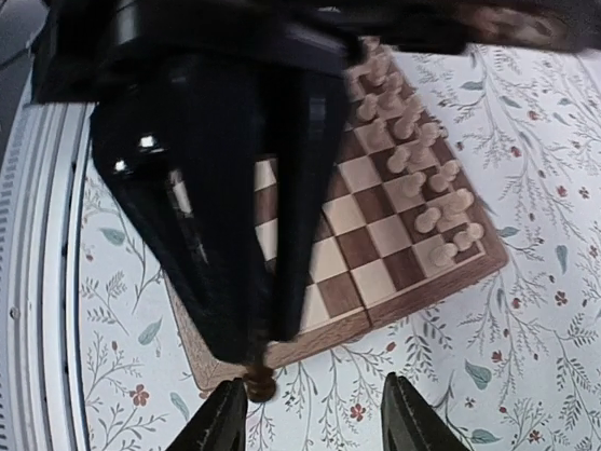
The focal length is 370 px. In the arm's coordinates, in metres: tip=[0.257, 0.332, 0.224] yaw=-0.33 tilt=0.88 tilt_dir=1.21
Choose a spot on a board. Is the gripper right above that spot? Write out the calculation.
Board: pixel (374, 274)
Where the gripper would land: (304, 377)
Gap right in the picture ≈ 0.057 m
Gap up in the picture ≈ 0.081 m
Picture right, in the arm's axes = (cos(yaw), sin(yaw)) = (cos(-0.33), sin(-0.33)) = (0.946, -0.324)
Picture up, in the arm's axes = (-sin(yaw), cos(yaw)) = (0.324, 0.946)
Move = gap right * picture right + gap up * picture up = 0.057 * (0.946, -0.324) + 0.081 * (0.324, 0.946) = (0.080, 0.058) m
Goal = tip + move = (0.257, 0.332) + (0.080, 0.058) = (0.337, 0.390) m
Distance to move = sqrt(0.080^2 + 0.058^2) = 0.099 m
Lined up (within 0.02 m)? 0.099 >= 0.02, so no
